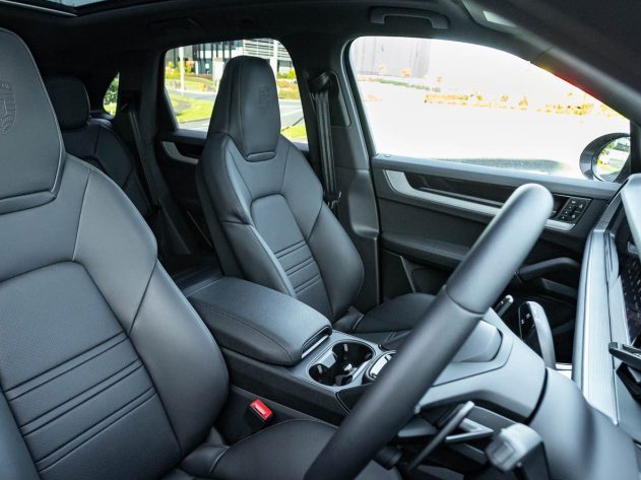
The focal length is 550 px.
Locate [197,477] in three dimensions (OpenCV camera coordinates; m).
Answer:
(-0.32, 0.62, 1.37)

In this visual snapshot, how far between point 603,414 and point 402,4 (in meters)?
1.69

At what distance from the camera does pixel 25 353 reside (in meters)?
1.10

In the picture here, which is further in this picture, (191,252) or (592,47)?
(191,252)

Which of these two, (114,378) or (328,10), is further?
(328,10)

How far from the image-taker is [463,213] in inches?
102

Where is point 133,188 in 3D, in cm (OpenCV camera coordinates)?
(-115, -32, 330)

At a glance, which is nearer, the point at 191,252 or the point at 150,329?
the point at 150,329

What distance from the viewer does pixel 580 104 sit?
2.17 meters

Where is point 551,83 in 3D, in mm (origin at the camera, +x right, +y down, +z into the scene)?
(852, -581, 2251)

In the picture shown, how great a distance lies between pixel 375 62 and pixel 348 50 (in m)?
0.14

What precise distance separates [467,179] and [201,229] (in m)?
1.60

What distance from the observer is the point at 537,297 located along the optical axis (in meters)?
2.50

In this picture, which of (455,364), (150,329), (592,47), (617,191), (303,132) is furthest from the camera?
(303,132)

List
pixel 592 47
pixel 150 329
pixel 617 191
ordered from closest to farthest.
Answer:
1. pixel 592 47
2. pixel 150 329
3. pixel 617 191

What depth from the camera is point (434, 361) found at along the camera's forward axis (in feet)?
2.37

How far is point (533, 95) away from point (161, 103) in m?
2.12

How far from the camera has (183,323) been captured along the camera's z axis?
1.38 metres

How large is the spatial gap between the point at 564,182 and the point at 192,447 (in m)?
1.83

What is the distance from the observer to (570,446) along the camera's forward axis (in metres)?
1.02

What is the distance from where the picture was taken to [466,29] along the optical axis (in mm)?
2229

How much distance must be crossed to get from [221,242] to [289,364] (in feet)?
2.59

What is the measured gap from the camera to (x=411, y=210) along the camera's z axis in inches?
109
